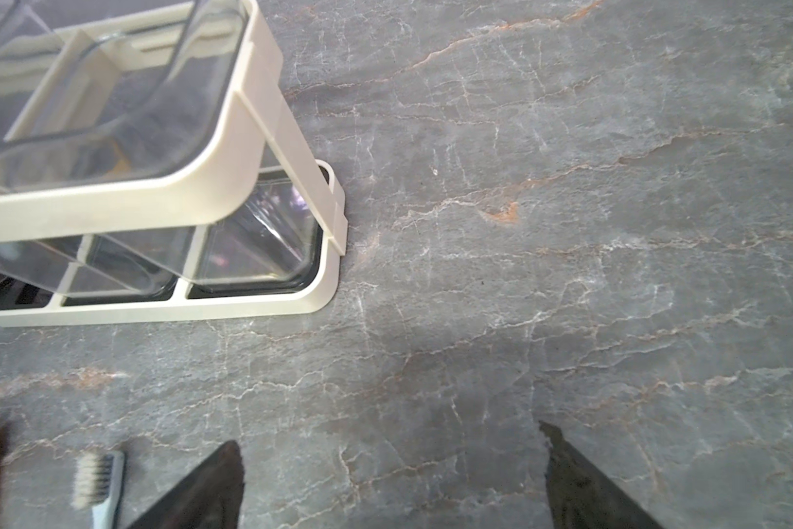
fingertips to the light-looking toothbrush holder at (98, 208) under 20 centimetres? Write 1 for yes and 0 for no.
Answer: 1
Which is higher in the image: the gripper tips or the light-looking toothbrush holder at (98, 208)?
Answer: the light-looking toothbrush holder at (98, 208)
